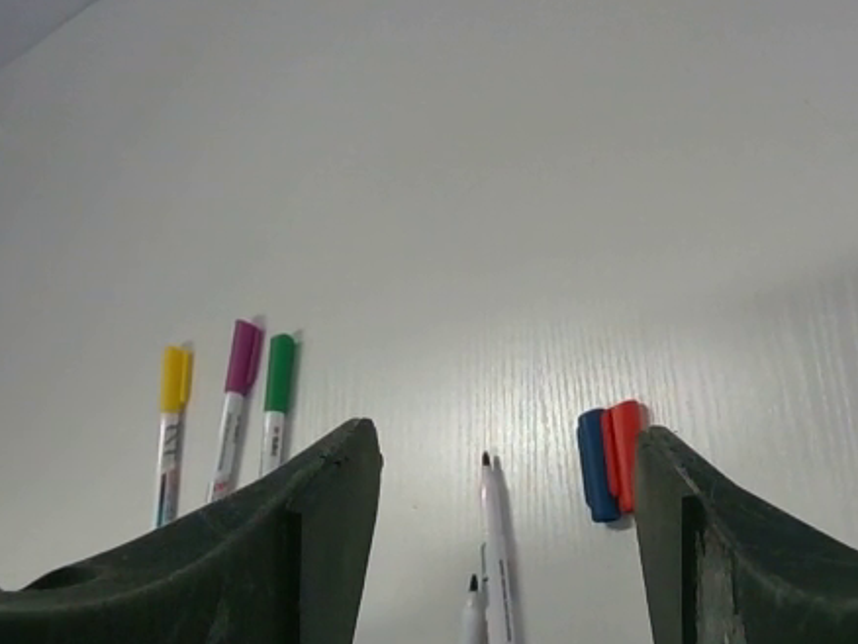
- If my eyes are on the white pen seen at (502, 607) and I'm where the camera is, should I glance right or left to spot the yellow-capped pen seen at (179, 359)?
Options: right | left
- left
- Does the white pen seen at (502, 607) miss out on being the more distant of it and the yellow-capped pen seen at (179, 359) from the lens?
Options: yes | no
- yes
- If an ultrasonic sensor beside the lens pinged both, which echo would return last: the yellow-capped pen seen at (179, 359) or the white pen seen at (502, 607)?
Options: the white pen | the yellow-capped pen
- the yellow-capped pen
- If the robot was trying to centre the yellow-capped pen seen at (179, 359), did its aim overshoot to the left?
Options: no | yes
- no
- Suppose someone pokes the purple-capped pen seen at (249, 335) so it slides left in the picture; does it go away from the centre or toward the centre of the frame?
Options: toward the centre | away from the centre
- away from the centre
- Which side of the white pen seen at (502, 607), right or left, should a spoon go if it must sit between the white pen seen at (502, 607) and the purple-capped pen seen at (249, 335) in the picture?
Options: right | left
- left
